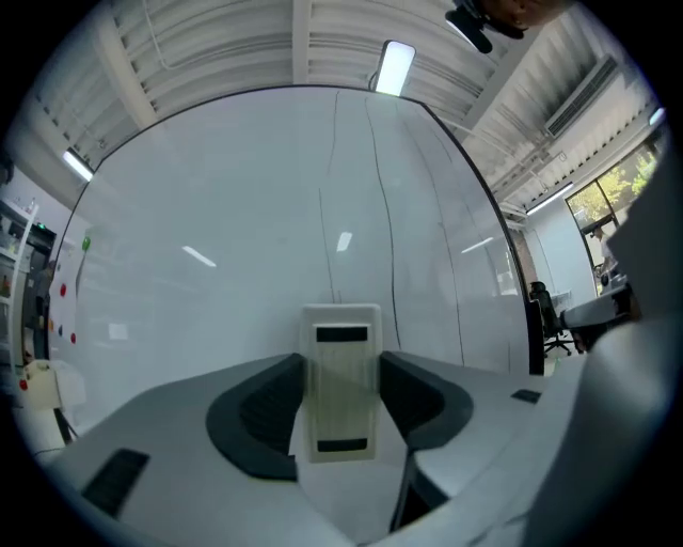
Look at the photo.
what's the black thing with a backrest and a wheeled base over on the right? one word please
chair
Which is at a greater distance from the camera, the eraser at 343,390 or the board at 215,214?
board
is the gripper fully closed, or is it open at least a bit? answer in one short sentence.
it's partly open, with a gap between its fingers.
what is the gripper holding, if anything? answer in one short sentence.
it's holding a pale whiteboard eraser.
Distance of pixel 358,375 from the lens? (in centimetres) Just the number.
9.2
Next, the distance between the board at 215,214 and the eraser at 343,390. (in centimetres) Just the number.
23.1
